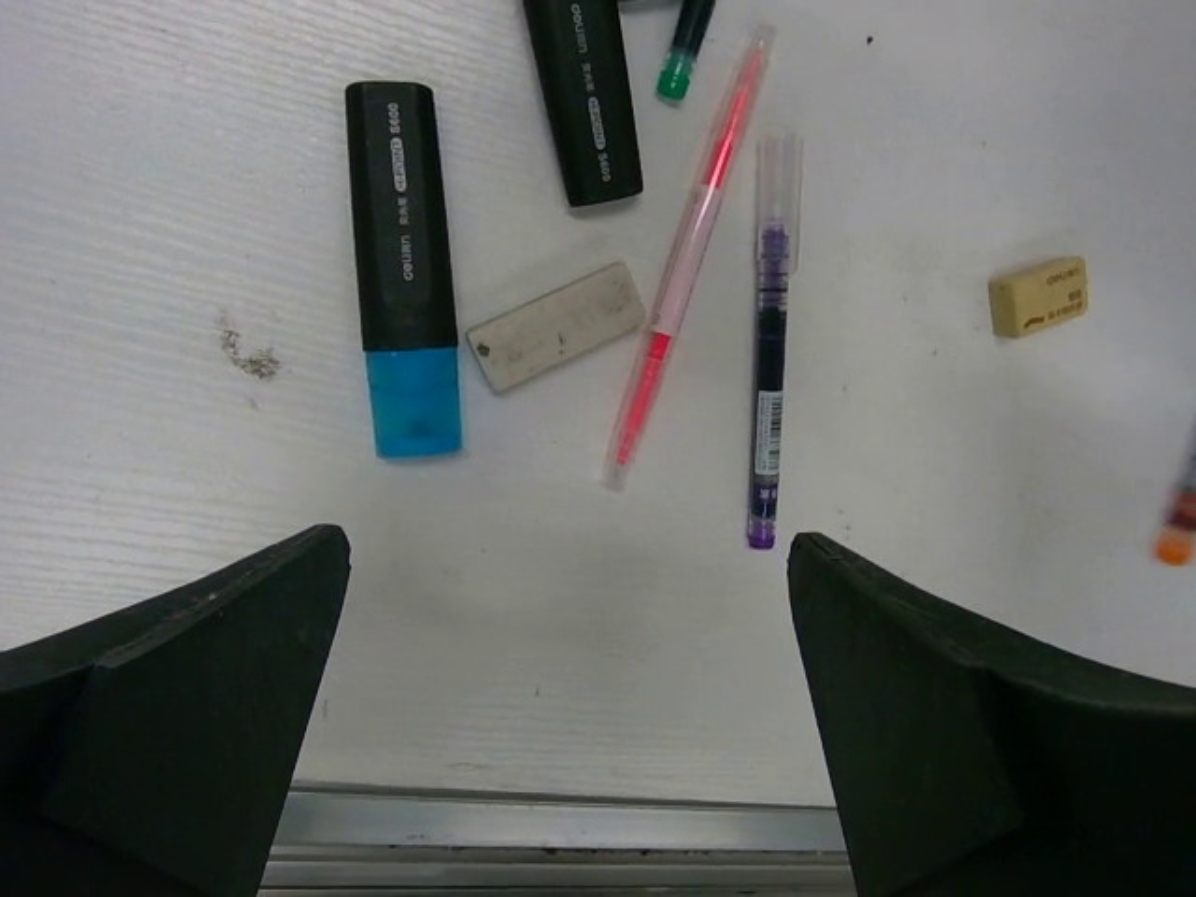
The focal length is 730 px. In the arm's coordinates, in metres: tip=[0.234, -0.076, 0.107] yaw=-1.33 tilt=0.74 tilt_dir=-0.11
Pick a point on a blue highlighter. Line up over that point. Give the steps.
Blue highlighter: pixel (400, 219)
Going straight down, the gripper lands at: (490, 458)
Offset right in the picture ≈ -0.026 m
Offset up in the picture ≈ 0.071 m
Picture right, in the arm's axes = (cos(yaw), sin(yaw)) = (cos(-1.33), sin(-1.33)) = (0.238, -0.971)
Picture up, in the arm's axes = (-sin(yaw), cos(yaw)) = (0.971, 0.238)
Move = offset right × picture right + offset up × picture up = -0.026 × (0.238, -0.971) + 0.071 × (0.971, 0.238) = (0.063, 0.042) m
Goal = tip + move = (0.234, -0.076) + (0.063, 0.042) = (0.297, -0.034) m
Length of the move = √(0.063² + 0.042²) = 0.076 m
Lined up to begin with (within 0.02 m)? 0.076 ≥ 0.02, so no
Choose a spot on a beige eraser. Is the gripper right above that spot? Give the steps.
Beige eraser: pixel (1039, 298)
Going straight down, the gripper lands at: (490, 458)
Offset right in the picture ≈ 0.198 m
Offset up in the picture ≈ 0.052 m
Picture right, in the arm's axes = (cos(yaw), sin(yaw)) = (cos(-1.33), sin(-1.33)) = (0.238, -0.971)
Picture up, in the arm's axes = (-sin(yaw), cos(yaw)) = (0.971, 0.238)
Move = offset right × picture right + offset up × picture up = 0.198 × (0.238, -0.971) + 0.052 × (0.971, 0.238) = (0.098, -0.180) m
Goal = tip + move = (0.234, -0.076) + (0.098, -0.180) = (0.332, -0.256) m
Length of the move = √(0.098² + (-0.180)²) = 0.205 m
Lined up (within 0.02 m)? 0.205 ≥ 0.02, so no
